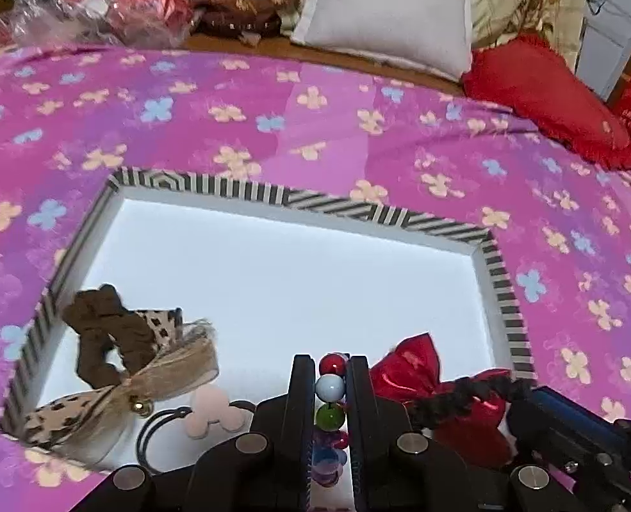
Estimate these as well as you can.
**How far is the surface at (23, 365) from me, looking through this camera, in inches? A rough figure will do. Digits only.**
7

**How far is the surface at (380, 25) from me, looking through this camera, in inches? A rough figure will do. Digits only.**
29

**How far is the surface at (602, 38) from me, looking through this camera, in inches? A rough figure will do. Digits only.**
35

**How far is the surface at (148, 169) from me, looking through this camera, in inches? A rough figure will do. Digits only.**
12

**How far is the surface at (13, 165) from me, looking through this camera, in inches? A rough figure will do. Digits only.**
13

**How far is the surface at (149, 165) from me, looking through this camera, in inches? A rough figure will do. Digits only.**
14

